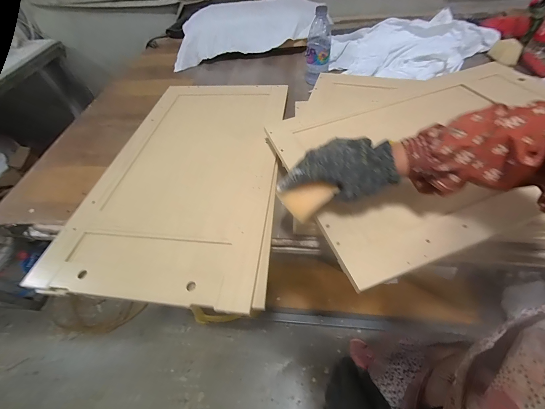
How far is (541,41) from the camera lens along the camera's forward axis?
0.71m

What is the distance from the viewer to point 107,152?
0.63 meters

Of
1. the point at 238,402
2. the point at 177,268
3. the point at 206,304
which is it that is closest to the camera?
the point at 206,304

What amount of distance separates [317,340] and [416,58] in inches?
44.57

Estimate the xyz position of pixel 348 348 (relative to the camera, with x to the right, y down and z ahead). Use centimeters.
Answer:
(33.5, 63.5, 102.5)

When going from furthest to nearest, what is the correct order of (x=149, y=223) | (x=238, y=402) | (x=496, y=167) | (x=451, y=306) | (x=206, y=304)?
(x=451, y=306) → (x=238, y=402) → (x=149, y=223) → (x=206, y=304) → (x=496, y=167)

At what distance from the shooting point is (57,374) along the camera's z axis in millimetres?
1005

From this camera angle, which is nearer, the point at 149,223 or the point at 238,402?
the point at 149,223

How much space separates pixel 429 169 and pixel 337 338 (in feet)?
3.31

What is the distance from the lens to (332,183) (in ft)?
1.01

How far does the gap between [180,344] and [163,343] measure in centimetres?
7.8

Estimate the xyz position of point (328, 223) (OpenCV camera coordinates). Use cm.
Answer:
(8.6, 2.8, 35.9)

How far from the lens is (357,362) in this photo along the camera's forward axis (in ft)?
3.10

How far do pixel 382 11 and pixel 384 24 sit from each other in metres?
0.35

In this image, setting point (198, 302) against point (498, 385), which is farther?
point (198, 302)

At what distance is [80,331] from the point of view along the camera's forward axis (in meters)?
1.08

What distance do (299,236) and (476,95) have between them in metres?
0.53

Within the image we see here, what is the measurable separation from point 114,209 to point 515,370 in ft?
1.97

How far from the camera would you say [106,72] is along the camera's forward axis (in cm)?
139.2

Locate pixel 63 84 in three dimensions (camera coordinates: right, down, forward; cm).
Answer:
(-126.1, -72.1, 140.6)

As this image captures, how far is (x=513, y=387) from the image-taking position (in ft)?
0.64

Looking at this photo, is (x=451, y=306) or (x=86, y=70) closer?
(x=451, y=306)

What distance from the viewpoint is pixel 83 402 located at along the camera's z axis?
36.87 inches
